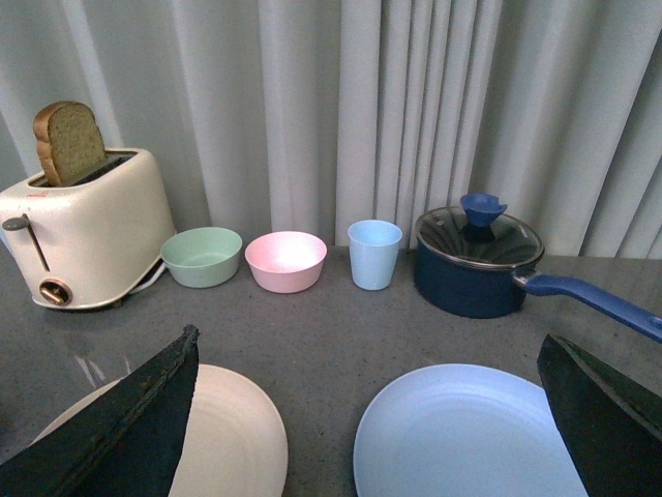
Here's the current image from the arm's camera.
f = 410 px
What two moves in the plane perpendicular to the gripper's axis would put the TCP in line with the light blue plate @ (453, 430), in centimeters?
You'd move 10.7 centimetres right and 27.0 centimetres down.
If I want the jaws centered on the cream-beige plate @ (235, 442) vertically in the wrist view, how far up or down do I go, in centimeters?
Just 26.1 centimetres down.
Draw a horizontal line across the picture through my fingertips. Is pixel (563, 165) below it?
No.
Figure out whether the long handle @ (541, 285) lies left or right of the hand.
My answer: right.
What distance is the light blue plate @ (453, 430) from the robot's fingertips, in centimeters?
34.1 centimetres in a straight line.
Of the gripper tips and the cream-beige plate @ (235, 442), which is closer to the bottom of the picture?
The cream-beige plate @ (235, 442) is closer to the bottom edge than the gripper tips.
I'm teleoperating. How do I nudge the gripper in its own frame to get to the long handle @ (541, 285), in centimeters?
Move the gripper 23.5 centimetres right, 20.0 centimetres down and 31.9 centimetres forward.
